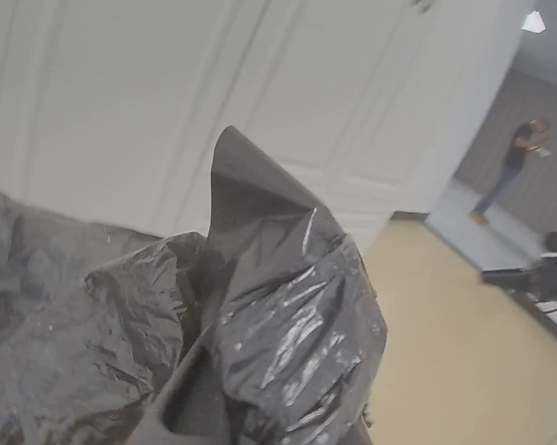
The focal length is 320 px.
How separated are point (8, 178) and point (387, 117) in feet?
3.02

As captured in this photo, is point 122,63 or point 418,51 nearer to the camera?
point 122,63

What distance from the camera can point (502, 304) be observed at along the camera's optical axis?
6.445 ft

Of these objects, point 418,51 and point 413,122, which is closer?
point 418,51

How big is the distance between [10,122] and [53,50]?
0.15 meters

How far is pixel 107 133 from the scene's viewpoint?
507 millimetres

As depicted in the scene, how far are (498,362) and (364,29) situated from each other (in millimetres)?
1619

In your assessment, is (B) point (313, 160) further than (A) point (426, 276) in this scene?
No

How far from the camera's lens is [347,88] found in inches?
27.97

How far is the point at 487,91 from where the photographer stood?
2.19 metres

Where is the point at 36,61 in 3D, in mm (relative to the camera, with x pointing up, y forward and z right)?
(235, 367, -379)

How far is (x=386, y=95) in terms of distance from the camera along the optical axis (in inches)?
31.00

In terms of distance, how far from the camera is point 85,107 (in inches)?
17.97

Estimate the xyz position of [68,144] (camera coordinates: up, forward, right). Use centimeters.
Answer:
(12.4, 48.3, -37.2)

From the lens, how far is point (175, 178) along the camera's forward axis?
640 millimetres

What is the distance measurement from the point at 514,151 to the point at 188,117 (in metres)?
4.33

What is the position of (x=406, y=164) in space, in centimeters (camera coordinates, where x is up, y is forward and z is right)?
(18.4, 103.9, 43.5)

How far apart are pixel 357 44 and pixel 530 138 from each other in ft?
13.16

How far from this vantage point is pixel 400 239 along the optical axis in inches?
87.26

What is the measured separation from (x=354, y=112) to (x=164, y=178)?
49.3 cm

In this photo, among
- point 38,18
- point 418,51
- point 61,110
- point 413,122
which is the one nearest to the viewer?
point 38,18

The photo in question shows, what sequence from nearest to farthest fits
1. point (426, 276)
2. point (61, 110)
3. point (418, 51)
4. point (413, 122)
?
point (61, 110) < point (418, 51) < point (413, 122) < point (426, 276)

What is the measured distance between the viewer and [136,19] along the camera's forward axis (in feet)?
1.33
